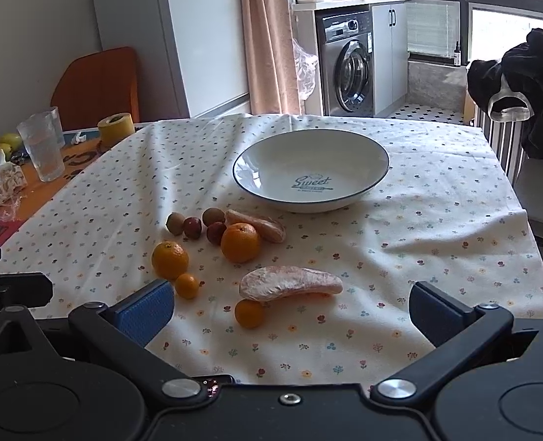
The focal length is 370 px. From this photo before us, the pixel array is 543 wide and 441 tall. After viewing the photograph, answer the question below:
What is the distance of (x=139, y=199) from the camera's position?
20.78 inches

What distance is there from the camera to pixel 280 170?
0.535 meters

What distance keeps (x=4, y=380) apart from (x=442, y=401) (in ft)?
0.259

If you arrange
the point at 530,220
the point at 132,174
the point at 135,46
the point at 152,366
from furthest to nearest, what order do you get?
the point at 135,46, the point at 530,220, the point at 132,174, the point at 152,366

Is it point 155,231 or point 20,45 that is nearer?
point 155,231

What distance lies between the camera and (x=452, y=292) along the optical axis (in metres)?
0.314

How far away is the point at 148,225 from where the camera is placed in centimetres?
46.6

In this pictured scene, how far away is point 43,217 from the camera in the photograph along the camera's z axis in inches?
20.29

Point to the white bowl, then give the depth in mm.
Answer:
(311, 170), 528 mm

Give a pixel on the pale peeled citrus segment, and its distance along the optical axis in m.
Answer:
[289, 283], 0.326 m

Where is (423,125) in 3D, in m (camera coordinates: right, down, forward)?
(0.286, -0.178, 0.637)

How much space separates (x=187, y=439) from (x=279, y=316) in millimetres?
283

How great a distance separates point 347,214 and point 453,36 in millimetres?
2808

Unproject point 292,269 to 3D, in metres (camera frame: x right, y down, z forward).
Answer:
(0.020, 0.046, 0.343)

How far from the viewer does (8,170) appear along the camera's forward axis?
60.5cm

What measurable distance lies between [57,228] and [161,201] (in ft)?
0.580

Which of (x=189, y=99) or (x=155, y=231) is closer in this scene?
(x=155, y=231)

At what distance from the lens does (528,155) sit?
3.604 ft

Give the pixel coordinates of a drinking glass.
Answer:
(41, 145)

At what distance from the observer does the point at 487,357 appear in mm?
69

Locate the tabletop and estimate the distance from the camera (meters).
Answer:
(452, 214), 0.407 meters
